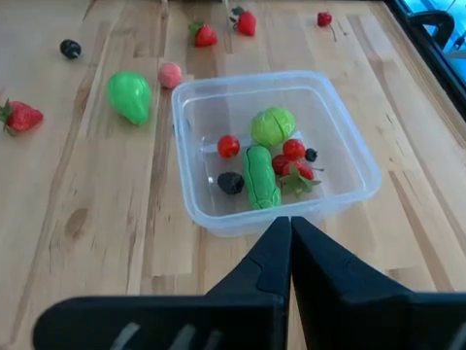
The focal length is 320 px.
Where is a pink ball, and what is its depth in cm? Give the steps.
Position in the image: (170, 72)
Edges: (170, 63), (170, 87)
Size in pixels = 87 - 63 = 24 px
Physical size ≈ 3.1 cm
Distance from the camera = focal length × physical size / size in pixels = 320 × 3.1 / 24 = 41.3 cm
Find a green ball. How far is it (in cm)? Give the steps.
Position in the image: (273, 122)
Edges: (253, 136), (293, 116)
Size in pixels = √((293 - 253)² + (136 - 116)²) = 45 px
Physical size ≈ 5.2 cm
Distance from the camera = focal length × physical size / size in pixels = 320 × 5.2 / 45 = 37.0 cm
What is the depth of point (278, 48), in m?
0.494
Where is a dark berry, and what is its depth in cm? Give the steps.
Position in the image: (230, 180)
Edges: (217, 183), (243, 183)
Size in pixels = 243 - 217 = 26 px
Physical size ≈ 2.6 cm
Distance from the camera = focal length × physical size / size in pixels = 320 × 2.6 / 26 = 32.0 cm
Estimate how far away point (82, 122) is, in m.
0.372
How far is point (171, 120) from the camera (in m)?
0.387
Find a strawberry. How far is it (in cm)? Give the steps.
Position in the image: (20, 117)
Edges: (8, 99), (27, 129)
Size in pixels = √((27 - 8)² + (129 - 99)²) = 36 px
Physical size ≈ 3.6 cm
Distance from the camera = focal length × physical size / size in pixels = 320 × 3.6 / 36 = 32.0 cm
